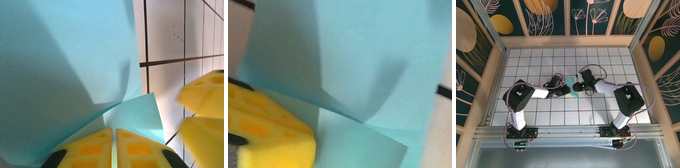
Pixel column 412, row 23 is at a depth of 12 cm.
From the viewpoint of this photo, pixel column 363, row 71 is 13 cm away.
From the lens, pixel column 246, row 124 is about 11 cm away.
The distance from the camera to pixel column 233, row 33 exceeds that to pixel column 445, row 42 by 5 cm.
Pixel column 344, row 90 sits 14 cm from the camera.
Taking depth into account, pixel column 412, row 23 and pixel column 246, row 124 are 7 cm apart.
